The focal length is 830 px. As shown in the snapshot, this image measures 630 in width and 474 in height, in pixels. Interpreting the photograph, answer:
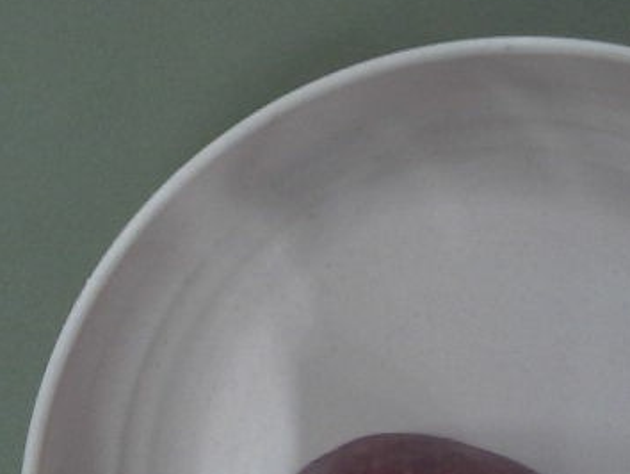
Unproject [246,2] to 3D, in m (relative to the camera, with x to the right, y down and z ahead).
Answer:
(-0.016, -0.054, 0.188)

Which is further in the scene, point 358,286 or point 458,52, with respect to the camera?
point 358,286

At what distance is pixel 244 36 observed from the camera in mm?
189

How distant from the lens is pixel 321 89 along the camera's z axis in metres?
0.160

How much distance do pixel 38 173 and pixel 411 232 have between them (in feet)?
0.289

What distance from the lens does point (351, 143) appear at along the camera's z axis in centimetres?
17.1

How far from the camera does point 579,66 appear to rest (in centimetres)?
16.0

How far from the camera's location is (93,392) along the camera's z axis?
176 millimetres

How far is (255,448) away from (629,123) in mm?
107

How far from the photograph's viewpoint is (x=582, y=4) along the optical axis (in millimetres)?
183

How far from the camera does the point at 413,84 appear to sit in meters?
0.163

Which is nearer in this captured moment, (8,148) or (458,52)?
(458,52)

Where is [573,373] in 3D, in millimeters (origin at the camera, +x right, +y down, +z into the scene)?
(57, 30, 183)

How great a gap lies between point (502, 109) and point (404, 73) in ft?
0.078

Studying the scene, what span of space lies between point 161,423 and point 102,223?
48mm

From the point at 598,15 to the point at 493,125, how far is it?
3.9 centimetres

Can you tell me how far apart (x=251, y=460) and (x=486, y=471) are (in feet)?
0.205

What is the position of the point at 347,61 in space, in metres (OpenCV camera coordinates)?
(0.008, -0.040, 0.188)

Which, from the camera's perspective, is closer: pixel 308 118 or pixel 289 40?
pixel 308 118

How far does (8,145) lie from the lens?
195 millimetres

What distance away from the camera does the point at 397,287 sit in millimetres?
184
